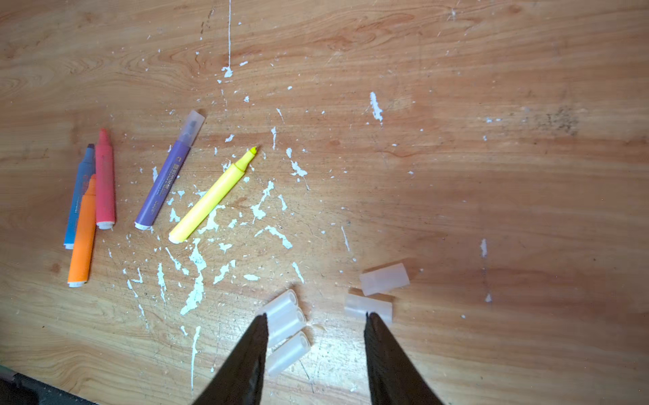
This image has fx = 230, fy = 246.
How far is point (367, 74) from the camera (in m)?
0.218
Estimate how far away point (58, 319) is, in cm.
26.8
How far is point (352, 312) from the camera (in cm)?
18.2
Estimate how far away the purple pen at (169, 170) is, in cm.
23.5
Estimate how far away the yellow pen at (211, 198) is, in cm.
22.4
